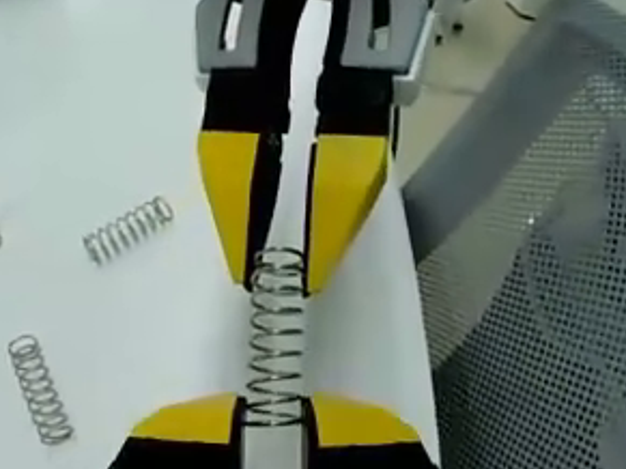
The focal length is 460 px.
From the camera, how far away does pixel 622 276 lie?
0.17m

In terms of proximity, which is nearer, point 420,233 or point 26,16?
point 420,233

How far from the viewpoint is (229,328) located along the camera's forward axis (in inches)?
8.34

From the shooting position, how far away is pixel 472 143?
25.4cm

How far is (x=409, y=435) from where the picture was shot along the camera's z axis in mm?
85

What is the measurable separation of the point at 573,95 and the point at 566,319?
0.372 ft

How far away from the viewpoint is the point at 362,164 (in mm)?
126

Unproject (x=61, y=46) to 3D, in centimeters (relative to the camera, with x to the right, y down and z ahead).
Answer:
(-25.7, -18.8, 38.4)

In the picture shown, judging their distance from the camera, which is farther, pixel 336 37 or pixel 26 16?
pixel 26 16

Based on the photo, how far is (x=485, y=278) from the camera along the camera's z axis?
24.8 cm

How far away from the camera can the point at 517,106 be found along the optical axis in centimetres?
22.9

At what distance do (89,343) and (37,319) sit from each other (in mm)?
32

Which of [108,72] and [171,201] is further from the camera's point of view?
[108,72]

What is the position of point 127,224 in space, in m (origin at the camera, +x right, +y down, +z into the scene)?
(-0.103, -0.004, 0.239)

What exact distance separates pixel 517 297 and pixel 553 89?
0.370 ft

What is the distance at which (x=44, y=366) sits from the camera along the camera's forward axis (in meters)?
0.18

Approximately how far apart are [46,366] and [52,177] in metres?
0.14

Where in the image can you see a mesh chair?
(620,297)
